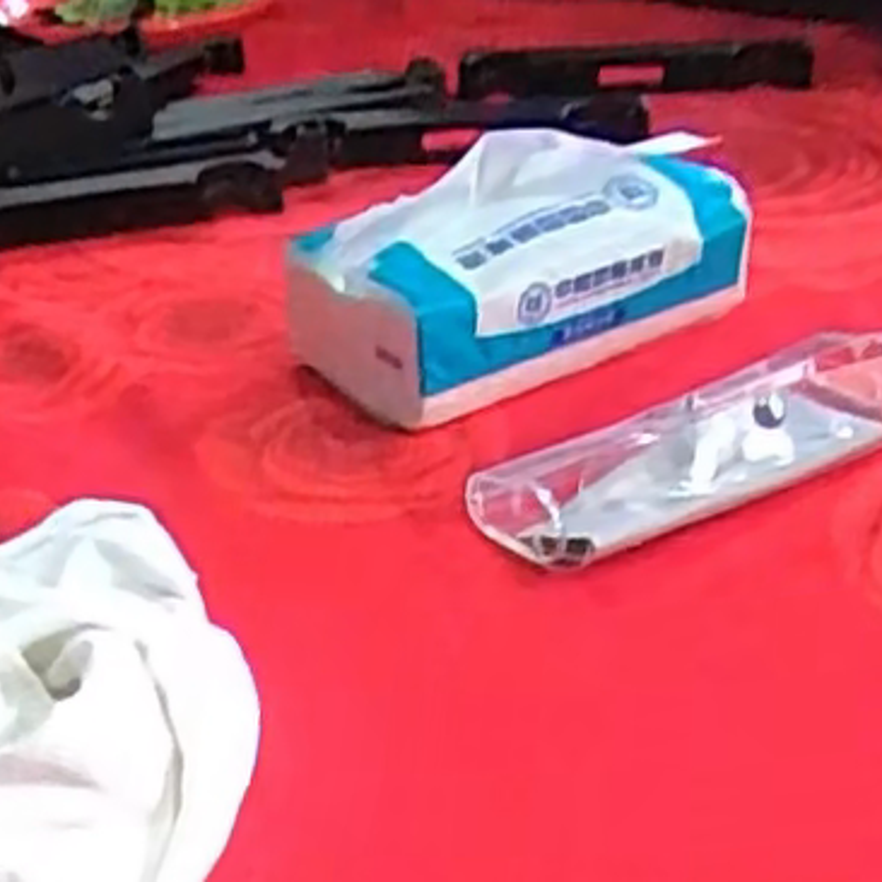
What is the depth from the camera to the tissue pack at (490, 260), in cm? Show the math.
Edge pixels: (296, 355), (738, 179)
Real size across the view ≈ 18.1 cm
Size in the image = sqrt((738 - 296)^2 + (355 - 179)^2) = 476 px
Focal length ≈ 1490 px
Distance from the camera = focal length * real size / size in the image = 1490 * 18.1 / 476 = 56.7 cm
